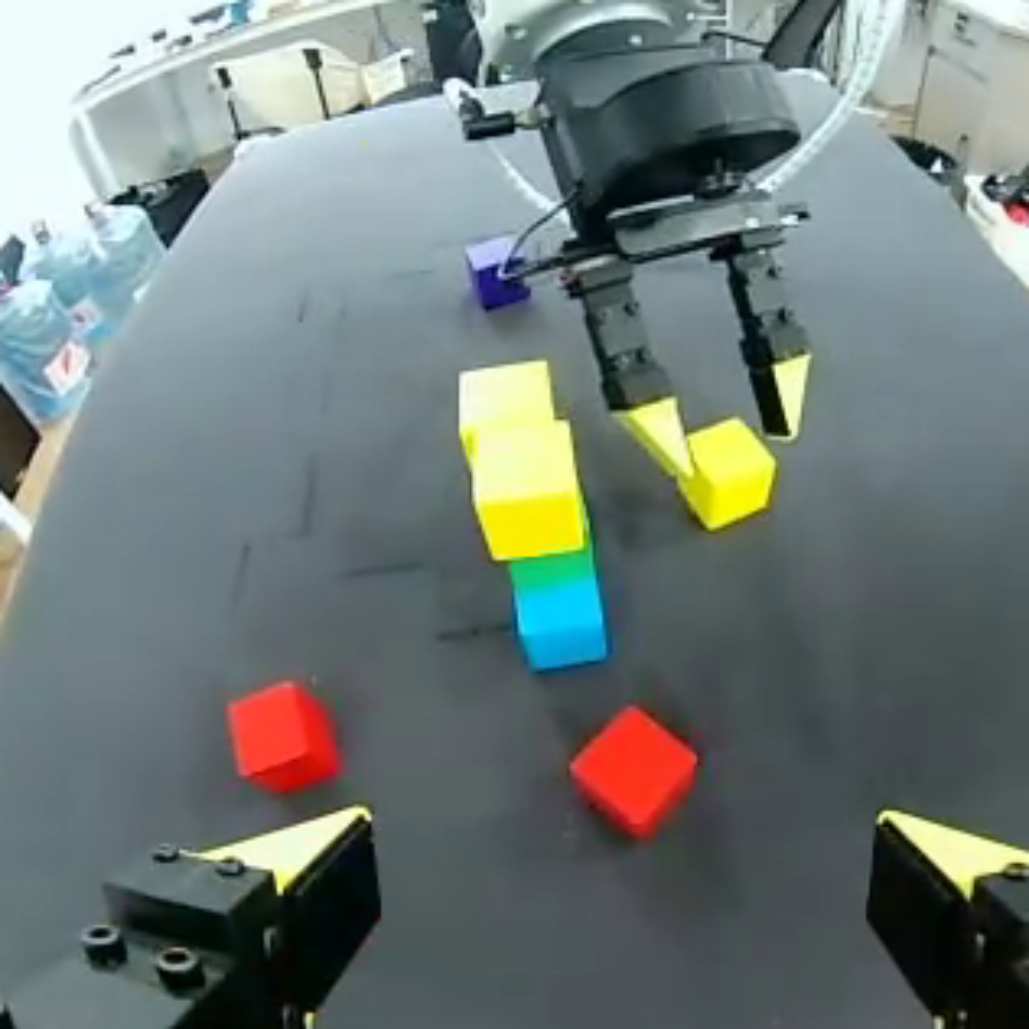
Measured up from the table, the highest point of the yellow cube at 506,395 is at 0.090 meters.
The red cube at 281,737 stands 0.029 meters high.
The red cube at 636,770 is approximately 0.033 meters in width.
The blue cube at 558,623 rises 0.034 meters from the table.
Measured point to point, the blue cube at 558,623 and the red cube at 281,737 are 0.110 meters apart.
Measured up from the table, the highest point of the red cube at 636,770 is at 0.030 meters.
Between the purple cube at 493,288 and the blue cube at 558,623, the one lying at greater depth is the purple cube.
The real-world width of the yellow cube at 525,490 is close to 0.030 meters.
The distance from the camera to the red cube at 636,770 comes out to 0.214 meters.
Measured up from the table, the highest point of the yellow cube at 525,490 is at 0.090 meters.
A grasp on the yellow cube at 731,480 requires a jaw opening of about 0.041 meters.
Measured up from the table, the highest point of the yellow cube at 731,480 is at 0.030 meters.
